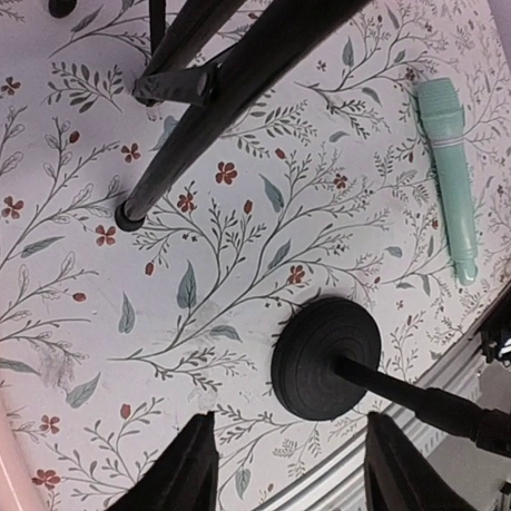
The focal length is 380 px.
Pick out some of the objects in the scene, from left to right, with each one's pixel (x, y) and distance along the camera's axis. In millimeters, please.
- black round base stand: [123, 222]; 207 mm
- black round base stand: [327, 331]; 292 mm
- teal toy microphone: [441, 111]; 346 mm

